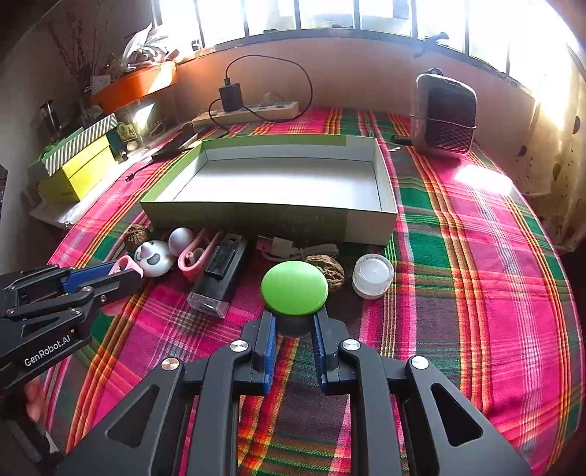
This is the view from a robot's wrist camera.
- The open shallow box near 256,220 is the target. Which way does the white cap near 373,275 have to move in the image to reach it, right or left?
- left
- When the white cap near 373,275 is moved to the black lighter-like case near 220,275, does it go right or left in the photo?
- left
- In the wrist camera's frame, what's the left/right, up/down and forward/back translation from the open shallow box near 256,220 to the green-domed button near 294,287?
- 29 millimetres to the right, then 41 millimetres down, then 72 millimetres back
- Is the width of the green-domed button too great for fingers that open to 20 millimetres? Answer yes or no.
- yes
